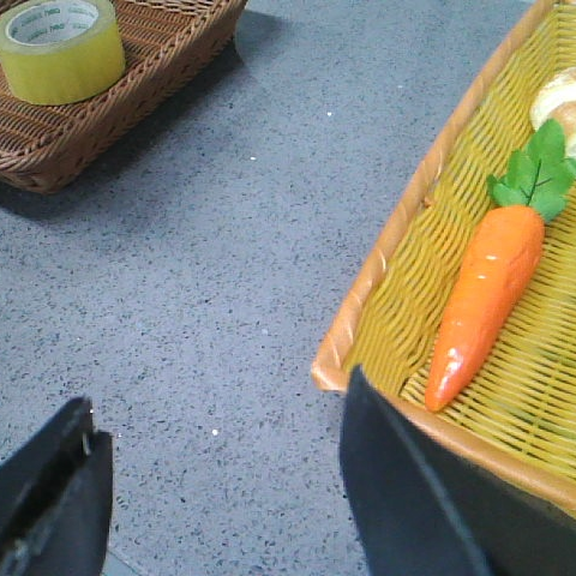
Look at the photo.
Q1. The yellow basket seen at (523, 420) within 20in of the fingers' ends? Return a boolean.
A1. true

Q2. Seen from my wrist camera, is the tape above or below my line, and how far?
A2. up: 2.9in

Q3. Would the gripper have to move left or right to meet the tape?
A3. left

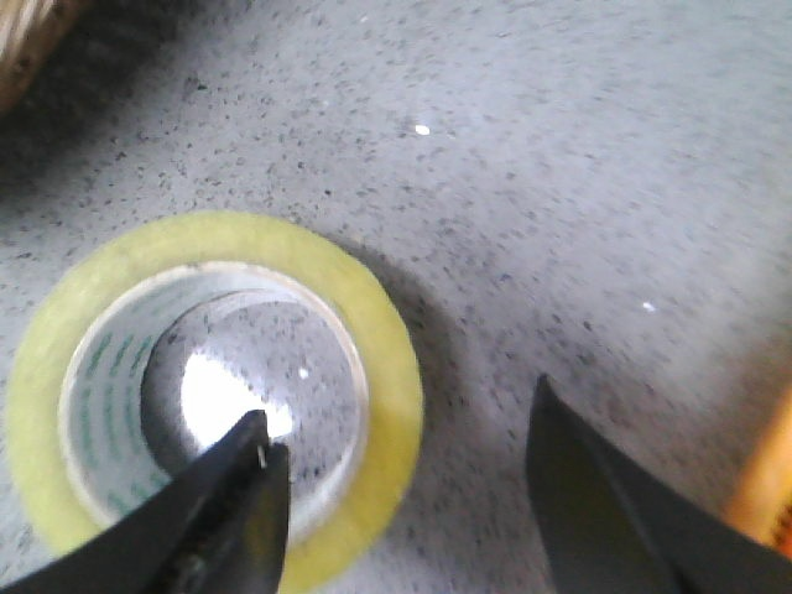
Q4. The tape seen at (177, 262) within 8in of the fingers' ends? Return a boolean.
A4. true

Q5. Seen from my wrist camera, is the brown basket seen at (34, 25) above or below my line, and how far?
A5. up: 3.1in

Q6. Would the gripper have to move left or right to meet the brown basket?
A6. left

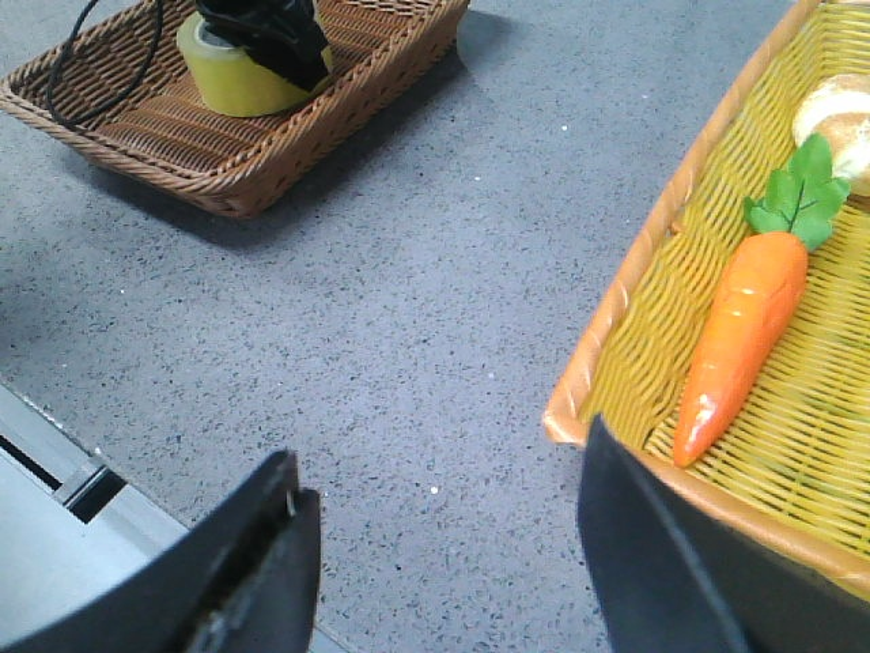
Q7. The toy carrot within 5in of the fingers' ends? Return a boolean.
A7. false

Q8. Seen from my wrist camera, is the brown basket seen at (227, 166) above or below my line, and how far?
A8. up: 0.4in

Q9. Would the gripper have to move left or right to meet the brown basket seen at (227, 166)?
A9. left

